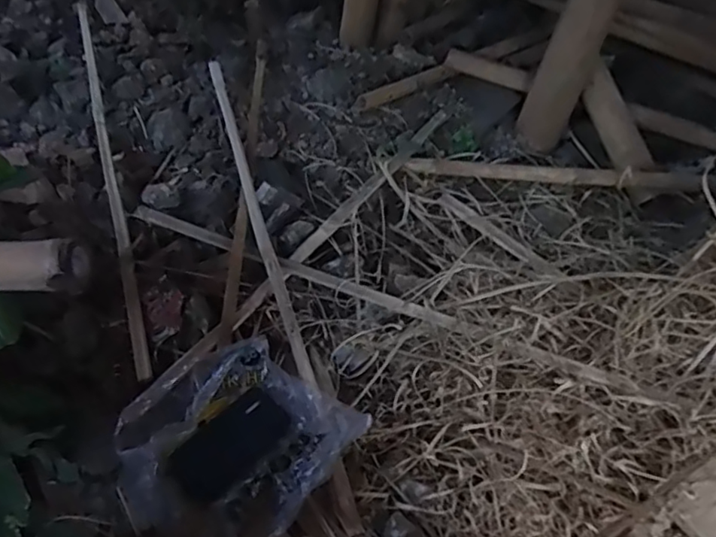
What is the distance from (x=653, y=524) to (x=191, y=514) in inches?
19.63

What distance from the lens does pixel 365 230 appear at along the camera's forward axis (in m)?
1.11

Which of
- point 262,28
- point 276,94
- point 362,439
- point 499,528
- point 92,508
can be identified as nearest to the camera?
point 92,508

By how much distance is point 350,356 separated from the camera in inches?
36.33

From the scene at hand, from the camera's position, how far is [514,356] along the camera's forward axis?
0.90m

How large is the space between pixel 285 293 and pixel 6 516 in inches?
20.81

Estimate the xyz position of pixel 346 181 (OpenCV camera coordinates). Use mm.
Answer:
(-28, -173, 1217)

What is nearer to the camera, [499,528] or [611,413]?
[499,528]

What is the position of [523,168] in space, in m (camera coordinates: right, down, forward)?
(0.326, -0.200, 1.283)

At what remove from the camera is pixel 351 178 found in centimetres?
122.3

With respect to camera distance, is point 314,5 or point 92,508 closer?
point 92,508

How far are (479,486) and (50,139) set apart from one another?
100.4cm

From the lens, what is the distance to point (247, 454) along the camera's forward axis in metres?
0.74

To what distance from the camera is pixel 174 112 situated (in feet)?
3.98

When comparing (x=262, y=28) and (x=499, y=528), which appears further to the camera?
(x=262, y=28)

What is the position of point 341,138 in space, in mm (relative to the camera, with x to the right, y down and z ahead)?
(-42, -276, 1295)

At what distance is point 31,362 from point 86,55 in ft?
2.76

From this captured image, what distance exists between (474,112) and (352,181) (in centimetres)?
36.4

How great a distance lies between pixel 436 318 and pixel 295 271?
0.24 m

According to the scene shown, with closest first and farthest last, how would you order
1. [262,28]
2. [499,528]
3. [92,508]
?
1. [92,508]
2. [499,528]
3. [262,28]

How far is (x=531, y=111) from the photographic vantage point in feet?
4.43

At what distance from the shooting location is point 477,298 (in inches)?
39.31

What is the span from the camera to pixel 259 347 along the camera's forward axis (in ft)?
2.72
